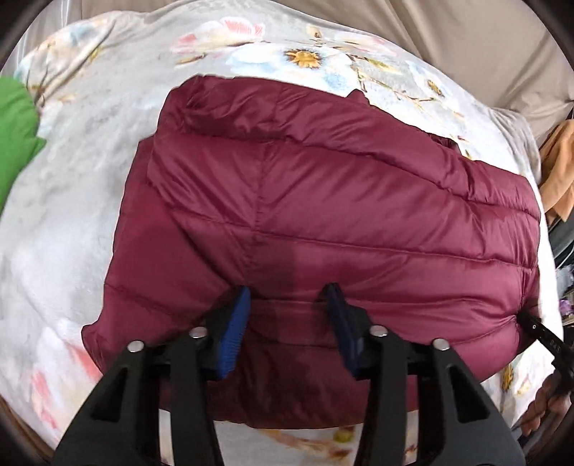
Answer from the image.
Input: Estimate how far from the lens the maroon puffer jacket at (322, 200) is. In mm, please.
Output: 125 mm
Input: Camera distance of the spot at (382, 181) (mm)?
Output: 132 mm
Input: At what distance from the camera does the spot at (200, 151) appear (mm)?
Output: 128 mm
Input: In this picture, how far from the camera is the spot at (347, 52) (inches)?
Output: 13.1 in
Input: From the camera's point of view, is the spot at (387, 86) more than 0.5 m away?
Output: no
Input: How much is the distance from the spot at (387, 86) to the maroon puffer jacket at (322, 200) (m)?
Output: 0.374 m
